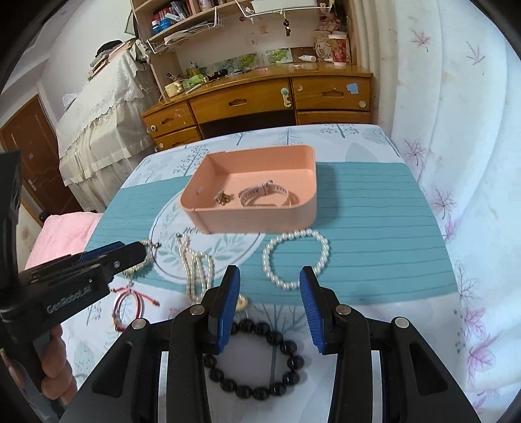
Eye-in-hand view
0.09 m of clearance, enough for the salmon-pink box? Answer yes or no.
Answer:
no
Depth comparison between the salmon-pink box and the gold brooch at (223, 198): which is farther?
Answer:
salmon-pink box
Report the depth value at the wooden dresser. (Unit: meters) Round it. Just the number.
Answer:
0.72
